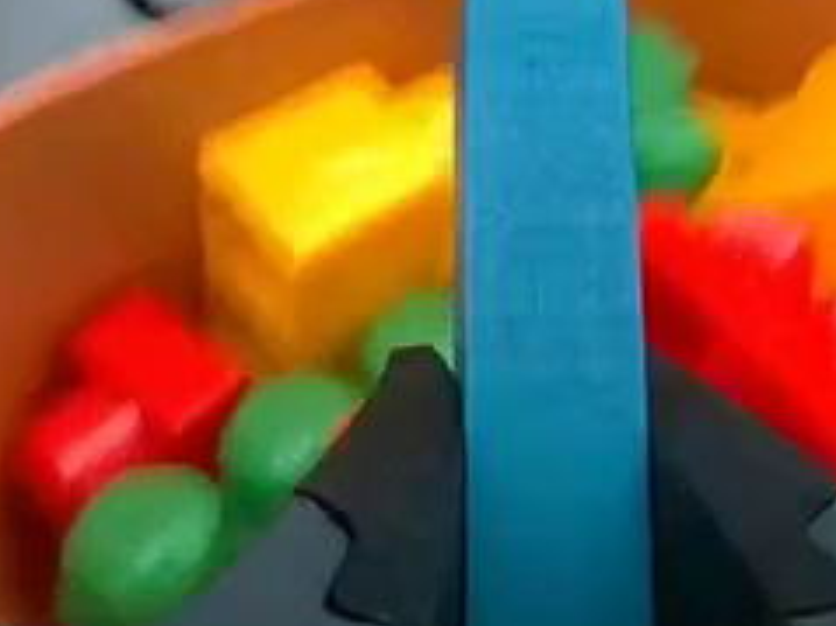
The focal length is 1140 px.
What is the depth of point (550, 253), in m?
0.088
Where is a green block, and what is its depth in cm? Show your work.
Pixel: (145, 550)
Edges: (64, 549), (222, 549)
Apparent size = 222 − 64 = 158 px
Actual size ≈ 2.6 cm
Depth = focal length × actual size / apparent size = 1140 × 2.6 / 158 = 18.8 cm
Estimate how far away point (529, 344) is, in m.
0.085
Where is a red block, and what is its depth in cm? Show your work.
Pixel: (138, 351)
Edges: (136, 405), (205, 336)
Apparent size = √((205 − 136)² + (405 − 336)²) = 98 px
Actual size ≈ 1.8 cm
Depth = focal length × actual size / apparent size = 1140 × 1.8 / 98 = 20.9 cm
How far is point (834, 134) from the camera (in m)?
0.260
